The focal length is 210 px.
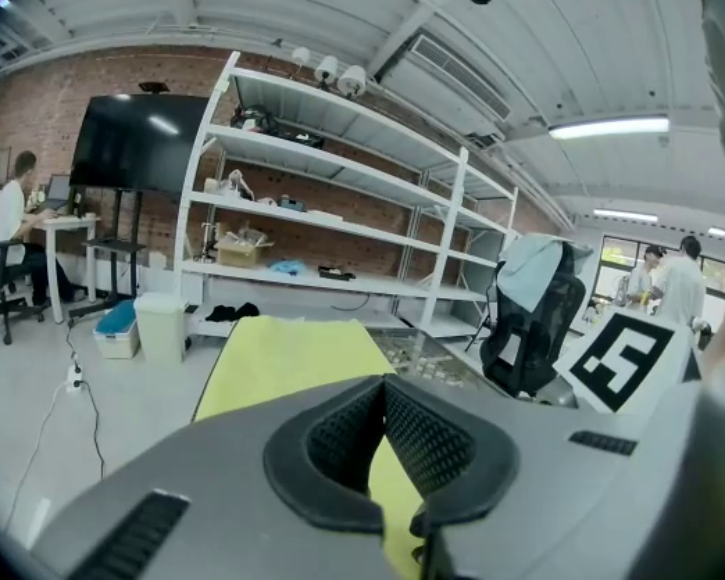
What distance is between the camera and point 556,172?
2.369 m

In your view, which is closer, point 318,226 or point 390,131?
point 390,131

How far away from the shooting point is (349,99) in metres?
1.178

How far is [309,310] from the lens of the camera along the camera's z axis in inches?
77.25

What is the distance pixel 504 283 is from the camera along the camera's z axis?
855 mm

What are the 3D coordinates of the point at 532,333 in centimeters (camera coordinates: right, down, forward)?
(85.9, 23.8, 86.7)

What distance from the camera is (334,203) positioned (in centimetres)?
191.1

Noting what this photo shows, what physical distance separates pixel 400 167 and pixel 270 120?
55.18 inches

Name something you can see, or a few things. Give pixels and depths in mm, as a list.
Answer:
- cloth (289, 360): 430 mm

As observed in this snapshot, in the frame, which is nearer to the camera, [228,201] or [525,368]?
[525,368]

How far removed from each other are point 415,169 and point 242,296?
2.186 meters

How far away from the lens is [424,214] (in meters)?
2.268

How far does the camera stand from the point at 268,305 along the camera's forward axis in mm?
1813

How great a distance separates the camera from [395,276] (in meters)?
2.375

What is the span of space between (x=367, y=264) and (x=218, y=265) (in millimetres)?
1414

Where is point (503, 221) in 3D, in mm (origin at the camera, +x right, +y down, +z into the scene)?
(1786, -864, 2234)

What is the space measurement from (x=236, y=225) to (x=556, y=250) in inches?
87.22

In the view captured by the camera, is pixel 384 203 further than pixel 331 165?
Yes
